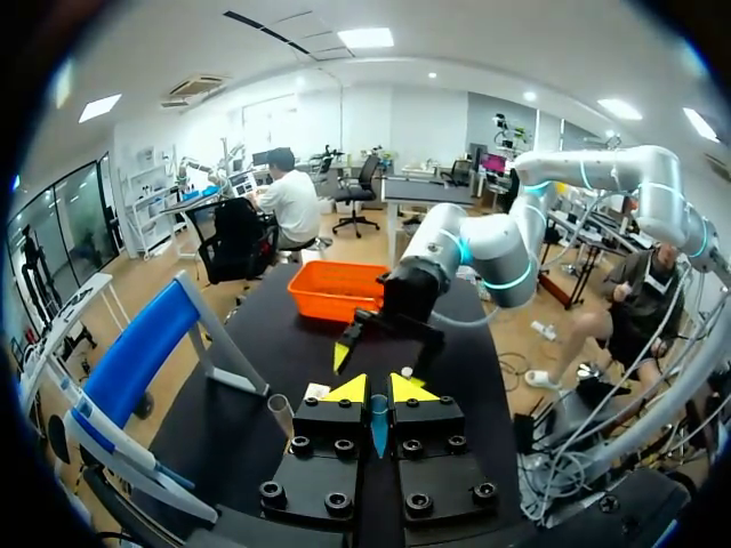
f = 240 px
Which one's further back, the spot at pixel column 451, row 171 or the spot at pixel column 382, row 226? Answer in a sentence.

Checking the spot at pixel column 451, row 171 against the spot at pixel column 382, row 226, the farther from the camera turns out to be the spot at pixel column 451, row 171.

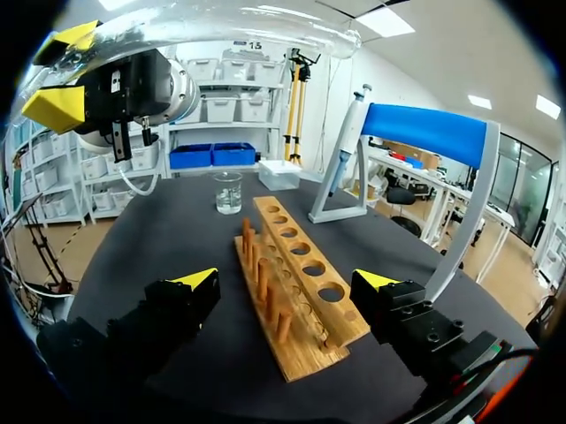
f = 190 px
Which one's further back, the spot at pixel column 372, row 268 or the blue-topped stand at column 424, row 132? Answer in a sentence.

Checking the spot at pixel column 372, row 268 against the blue-topped stand at column 424, row 132, the farther from the camera turns out to be the spot at pixel column 372, row 268.

